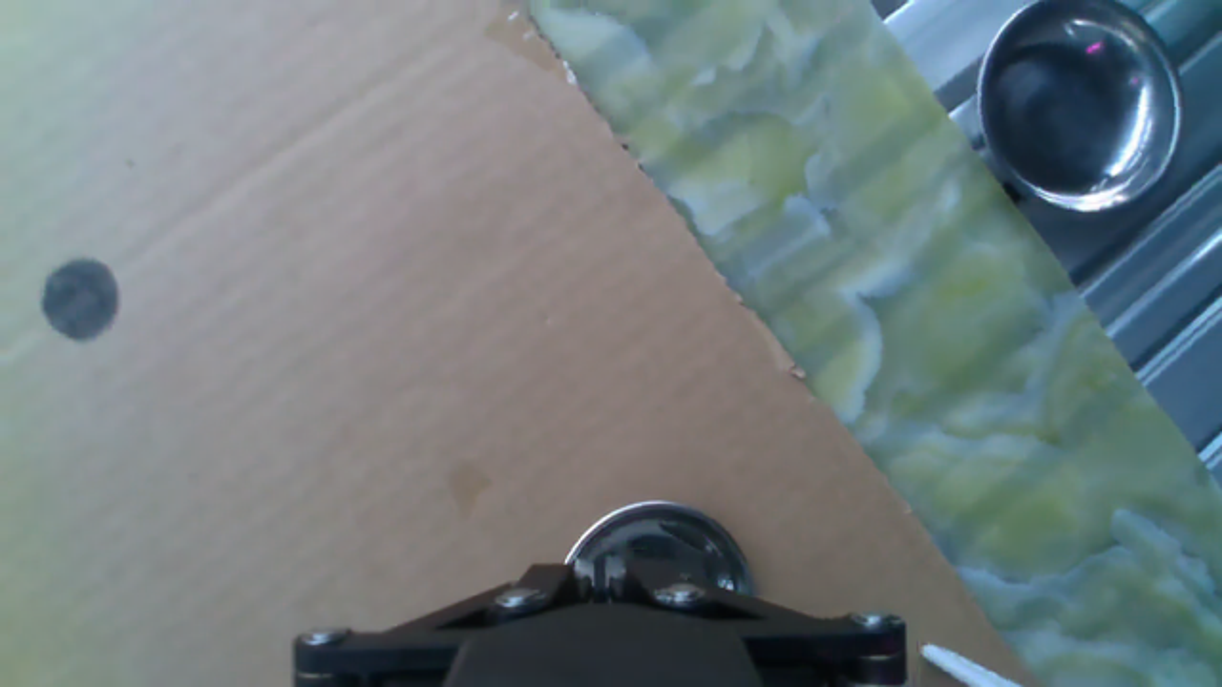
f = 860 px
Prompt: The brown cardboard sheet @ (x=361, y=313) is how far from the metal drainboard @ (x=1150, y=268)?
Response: Going straight from the metal drainboard @ (x=1150, y=268) to the brown cardboard sheet @ (x=361, y=313) covers 0.277 m.

